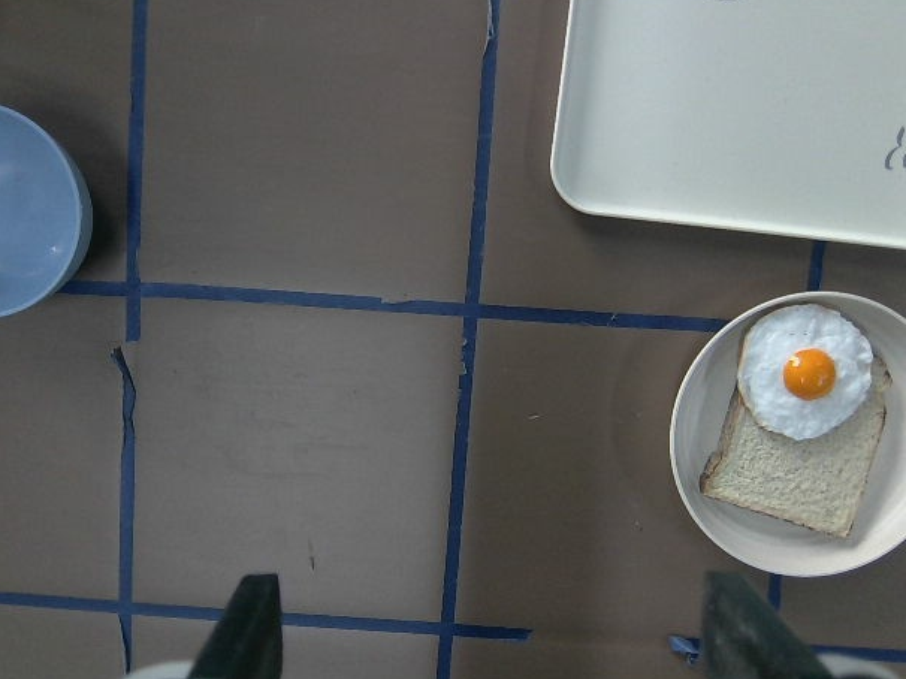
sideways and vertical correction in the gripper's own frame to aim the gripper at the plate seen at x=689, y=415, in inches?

Right by 6.5in, down by 1.2in.

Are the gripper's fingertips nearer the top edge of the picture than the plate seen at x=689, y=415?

No.

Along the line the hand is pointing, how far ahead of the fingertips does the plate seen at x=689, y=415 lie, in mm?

323mm.

